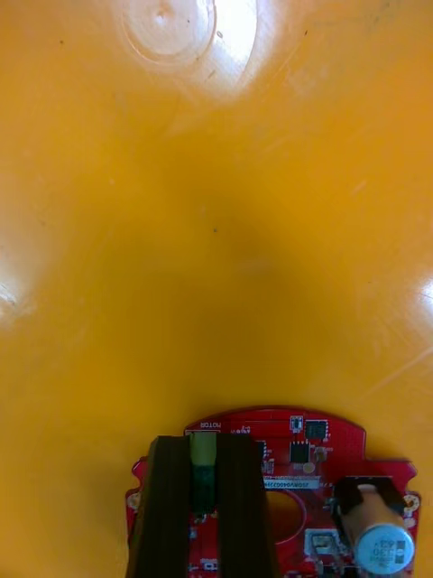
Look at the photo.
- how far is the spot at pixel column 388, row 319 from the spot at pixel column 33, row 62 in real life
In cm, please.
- 10.3cm
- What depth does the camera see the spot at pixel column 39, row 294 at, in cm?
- 9.2cm
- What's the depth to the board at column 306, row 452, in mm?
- 105mm
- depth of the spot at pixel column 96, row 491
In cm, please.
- 11.6cm
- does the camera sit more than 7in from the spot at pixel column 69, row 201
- no
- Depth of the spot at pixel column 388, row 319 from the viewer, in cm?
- 9.3cm
